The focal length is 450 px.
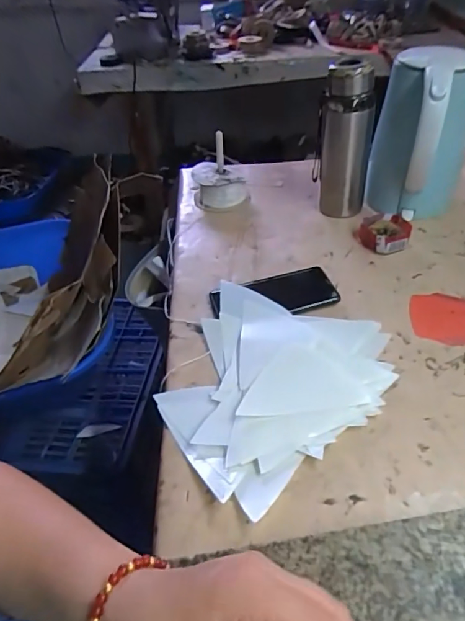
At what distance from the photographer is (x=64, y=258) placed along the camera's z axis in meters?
1.122

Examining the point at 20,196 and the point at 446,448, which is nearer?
the point at 446,448

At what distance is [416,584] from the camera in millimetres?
330

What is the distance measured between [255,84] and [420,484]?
1.739 m

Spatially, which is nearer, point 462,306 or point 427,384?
point 427,384

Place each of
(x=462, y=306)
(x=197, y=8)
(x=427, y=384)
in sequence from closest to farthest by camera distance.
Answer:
1. (x=427, y=384)
2. (x=462, y=306)
3. (x=197, y=8)

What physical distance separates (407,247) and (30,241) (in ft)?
2.980

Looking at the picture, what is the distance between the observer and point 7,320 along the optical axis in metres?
1.029

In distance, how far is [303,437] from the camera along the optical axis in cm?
43.5

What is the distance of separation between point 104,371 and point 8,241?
45.3 centimetres

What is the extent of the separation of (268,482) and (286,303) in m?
0.243

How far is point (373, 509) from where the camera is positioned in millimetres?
395

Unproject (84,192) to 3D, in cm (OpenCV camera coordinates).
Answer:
(-35.1, -28.0, 106.7)

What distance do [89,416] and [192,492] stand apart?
52.5 cm

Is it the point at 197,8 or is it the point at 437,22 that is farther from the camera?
the point at 197,8

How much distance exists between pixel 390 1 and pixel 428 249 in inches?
66.96

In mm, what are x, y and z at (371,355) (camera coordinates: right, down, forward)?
(157, 51, 502)

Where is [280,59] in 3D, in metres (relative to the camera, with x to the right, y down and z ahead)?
(0.191, -0.997, 1.747)

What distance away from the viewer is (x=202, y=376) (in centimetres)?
51.9

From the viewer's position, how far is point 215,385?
506 millimetres

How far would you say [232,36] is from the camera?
78.56 inches

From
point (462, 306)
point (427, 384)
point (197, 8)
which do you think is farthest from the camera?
point (197, 8)

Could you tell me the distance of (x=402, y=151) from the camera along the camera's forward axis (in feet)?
2.237
